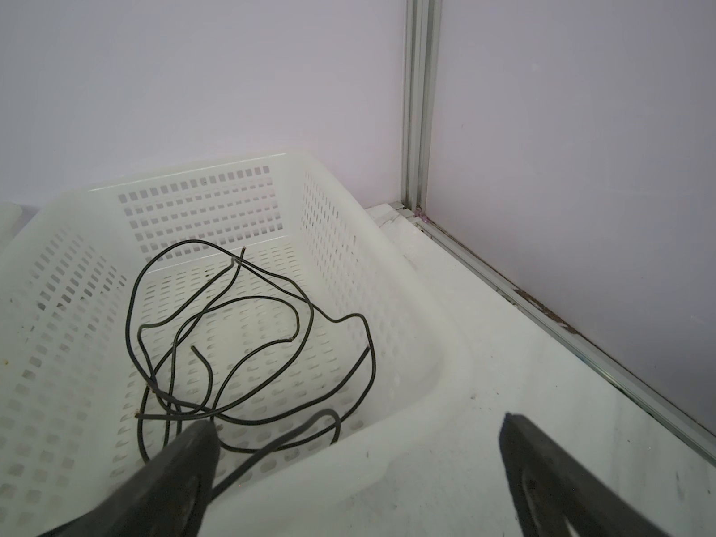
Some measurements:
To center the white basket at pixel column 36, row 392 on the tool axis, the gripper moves 7.8 inches to the left and 2.7 inches down.
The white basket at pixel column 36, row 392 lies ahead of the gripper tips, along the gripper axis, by 2.9 inches.
